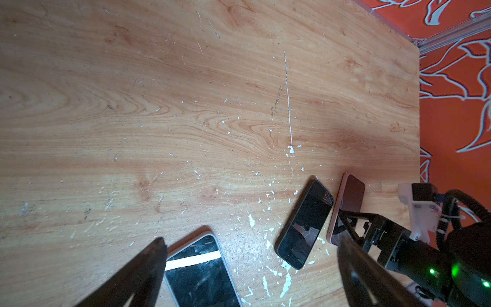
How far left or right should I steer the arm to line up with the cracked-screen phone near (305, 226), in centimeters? For the cracked-screen phone near (305, 226): 11.0 centimeters to the right.
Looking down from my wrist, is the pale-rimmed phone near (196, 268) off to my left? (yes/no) Yes
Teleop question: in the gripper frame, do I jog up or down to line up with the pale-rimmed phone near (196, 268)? For pointing at the pale-rimmed phone near (196, 268), the required vertical shift in the gripper's own frame is down.
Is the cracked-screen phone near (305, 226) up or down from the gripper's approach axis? For pointing at the cracked-screen phone near (305, 226), the required vertical shift in the gripper frame is down.
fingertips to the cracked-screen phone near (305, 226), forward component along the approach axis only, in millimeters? Looks like 168 millimeters.
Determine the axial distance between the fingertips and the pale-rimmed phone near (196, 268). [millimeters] Approximately 81 millimeters.
